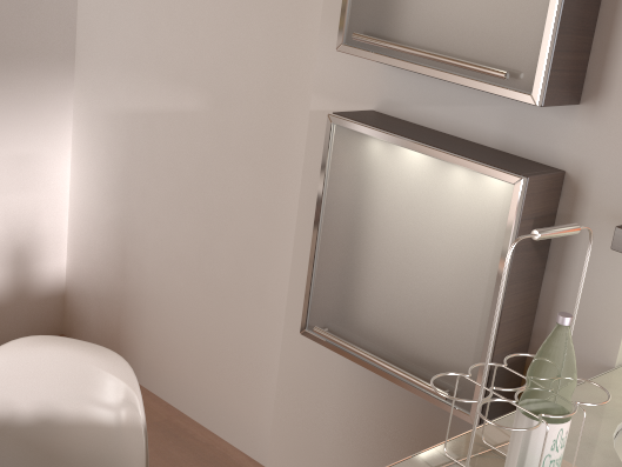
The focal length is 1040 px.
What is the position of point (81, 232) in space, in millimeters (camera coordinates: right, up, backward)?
(-876, 2, -4067)

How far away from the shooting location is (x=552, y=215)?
2328 mm

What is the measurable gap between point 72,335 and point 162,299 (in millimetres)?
664

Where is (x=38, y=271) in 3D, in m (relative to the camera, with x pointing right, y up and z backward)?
(-1.05, -0.15, -4.10)

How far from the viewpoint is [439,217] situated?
7.83ft

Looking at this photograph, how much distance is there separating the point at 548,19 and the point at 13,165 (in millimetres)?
2379

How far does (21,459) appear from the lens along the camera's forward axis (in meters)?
2.24

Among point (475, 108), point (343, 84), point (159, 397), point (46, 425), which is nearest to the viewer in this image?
point (46, 425)

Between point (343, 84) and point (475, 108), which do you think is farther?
point (343, 84)

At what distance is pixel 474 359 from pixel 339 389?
66cm

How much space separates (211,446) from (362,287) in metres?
1.22

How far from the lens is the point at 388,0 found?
2414 millimetres

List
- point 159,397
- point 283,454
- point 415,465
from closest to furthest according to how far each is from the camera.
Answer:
point 415,465 → point 283,454 → point 159,397

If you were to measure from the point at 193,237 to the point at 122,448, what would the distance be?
1483mm

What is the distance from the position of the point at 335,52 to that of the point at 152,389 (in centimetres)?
165

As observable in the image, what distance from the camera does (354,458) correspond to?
2.92m

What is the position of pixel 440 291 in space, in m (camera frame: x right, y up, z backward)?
(0.30, -0.13, -2.41)

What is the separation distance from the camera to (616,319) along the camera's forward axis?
89.0 inches

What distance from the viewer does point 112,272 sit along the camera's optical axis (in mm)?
3952

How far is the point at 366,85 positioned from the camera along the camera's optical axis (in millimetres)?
2711

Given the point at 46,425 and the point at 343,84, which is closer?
the point at 46,425

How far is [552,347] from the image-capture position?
1634 mm

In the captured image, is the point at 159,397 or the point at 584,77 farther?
the point at 159,397
